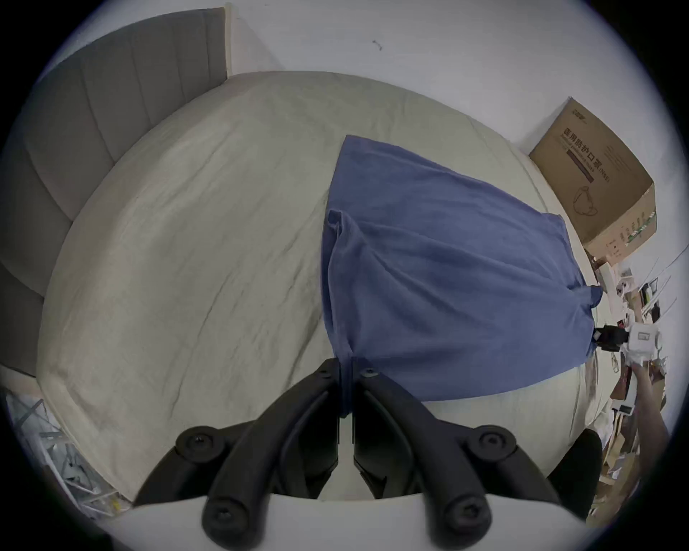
Question: what depth is the surface at (x=438, y=175) at
Answer: The range from the camera to the surface at (x=438, y=175) is 0.276 m.

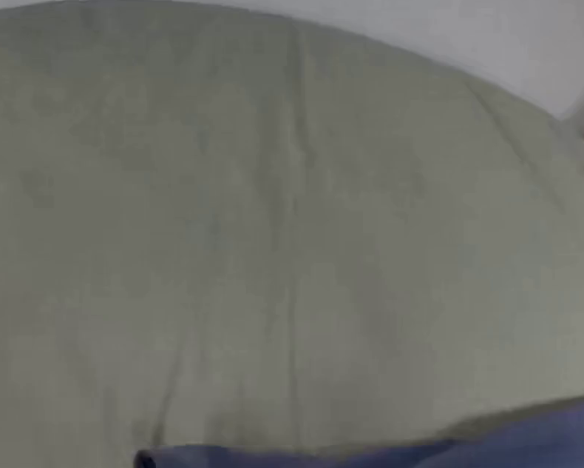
Question: what depth is the surface at (x=354, y=319) at
Answer: The range from the camera to the surface at (x=354, y=319) is 0.199 m.

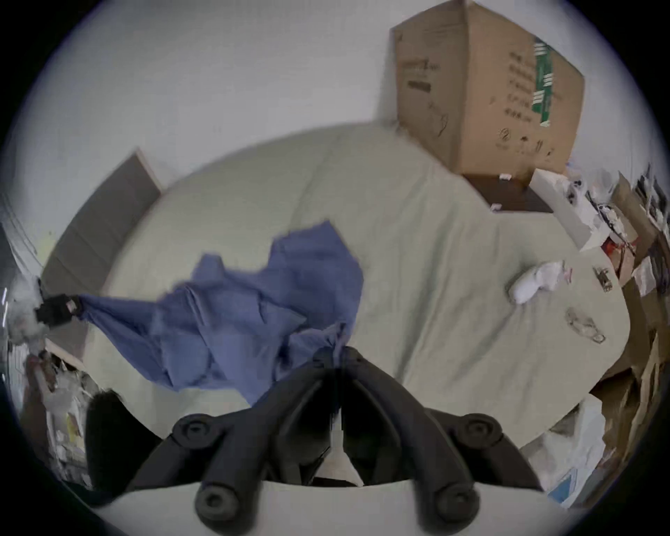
Question: what depth is the surface at (x=486, y=259) at
Answer: The range from the camera to the surface at (x=486, y=259) is 0.285 m.

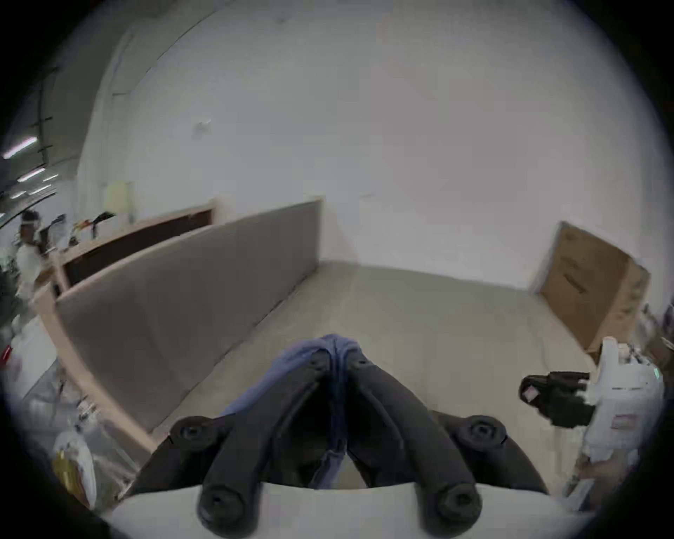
Question: what depth is the surface at (x=377, y=301) at
Answer: The range from the camera to the surface at (x=377, y=301) is 0.845 m.

